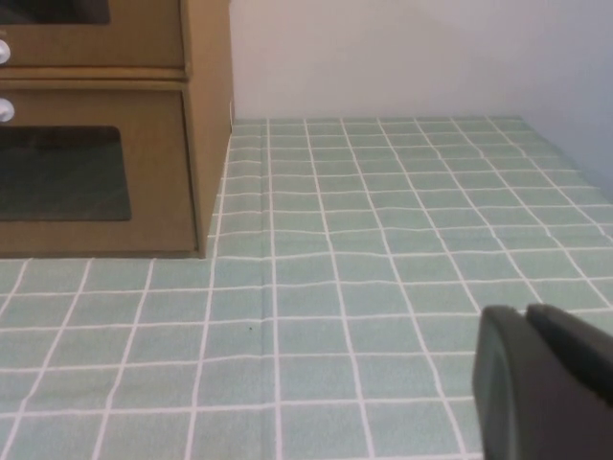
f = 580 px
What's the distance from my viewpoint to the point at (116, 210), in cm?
It's roughly 43.0 cm from the lens.
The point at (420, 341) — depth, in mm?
Close to 357 mm.
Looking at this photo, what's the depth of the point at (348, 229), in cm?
46.8 cm, roughly.
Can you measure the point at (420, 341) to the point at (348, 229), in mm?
Estimated: 136 mm.
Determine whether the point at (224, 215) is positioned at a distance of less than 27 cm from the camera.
Nope.
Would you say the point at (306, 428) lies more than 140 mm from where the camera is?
Yep.
